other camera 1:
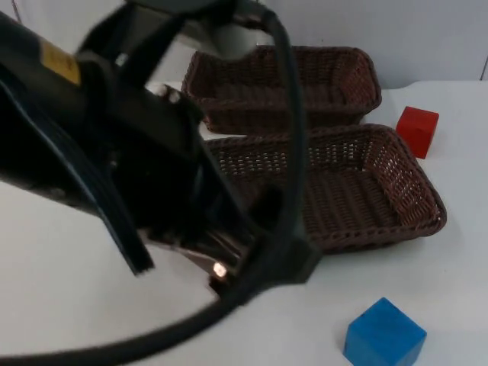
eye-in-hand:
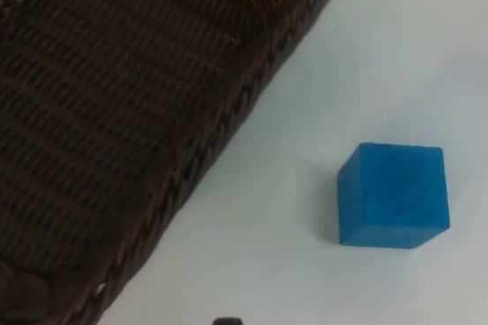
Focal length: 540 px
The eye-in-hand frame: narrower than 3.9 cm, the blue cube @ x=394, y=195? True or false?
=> False
